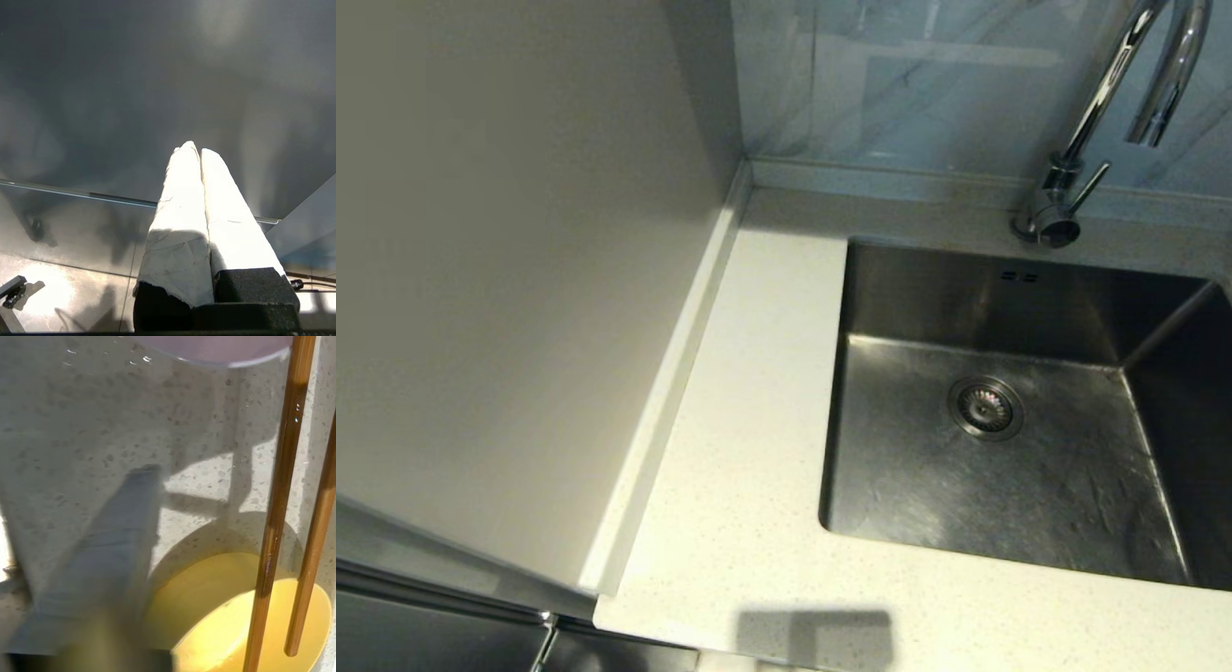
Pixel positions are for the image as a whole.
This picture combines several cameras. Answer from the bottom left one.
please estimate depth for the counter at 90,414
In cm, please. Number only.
14.6
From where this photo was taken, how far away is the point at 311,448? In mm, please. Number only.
193
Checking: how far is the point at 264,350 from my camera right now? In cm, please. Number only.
11.6
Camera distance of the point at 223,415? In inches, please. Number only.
6.6
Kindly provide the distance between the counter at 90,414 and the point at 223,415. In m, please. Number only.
0.061
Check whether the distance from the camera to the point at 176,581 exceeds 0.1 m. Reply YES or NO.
YES
